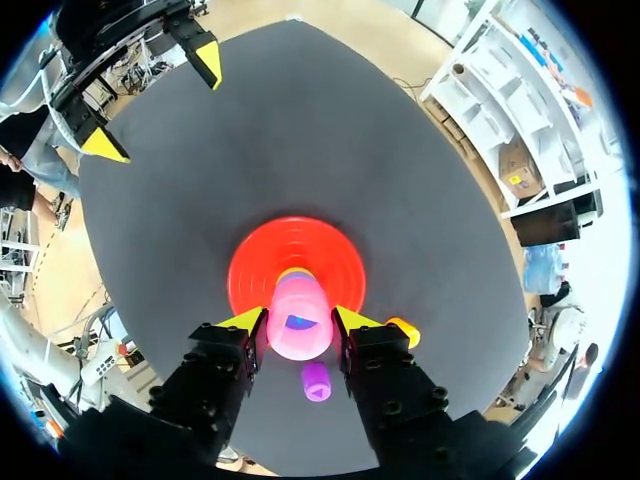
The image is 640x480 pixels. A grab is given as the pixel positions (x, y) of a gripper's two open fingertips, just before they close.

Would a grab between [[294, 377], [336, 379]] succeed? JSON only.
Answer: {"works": true}

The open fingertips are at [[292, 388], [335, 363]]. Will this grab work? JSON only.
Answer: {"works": true}

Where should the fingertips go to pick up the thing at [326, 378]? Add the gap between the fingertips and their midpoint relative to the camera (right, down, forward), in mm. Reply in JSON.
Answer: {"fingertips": [[294, 383], [336, 375]], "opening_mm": 55, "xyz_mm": [11, 189, 226]}

